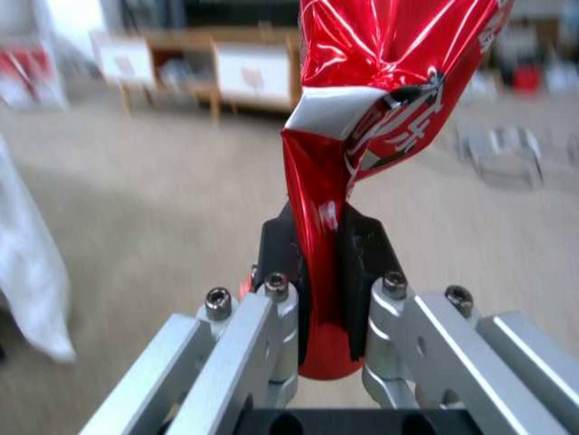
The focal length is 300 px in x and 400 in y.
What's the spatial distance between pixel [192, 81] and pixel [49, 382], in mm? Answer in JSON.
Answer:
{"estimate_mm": 1635}
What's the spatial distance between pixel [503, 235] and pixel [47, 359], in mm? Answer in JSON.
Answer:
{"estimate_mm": 1121}
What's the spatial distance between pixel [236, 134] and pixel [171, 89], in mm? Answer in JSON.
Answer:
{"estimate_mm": 818}
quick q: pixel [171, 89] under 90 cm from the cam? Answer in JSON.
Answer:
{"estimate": false}
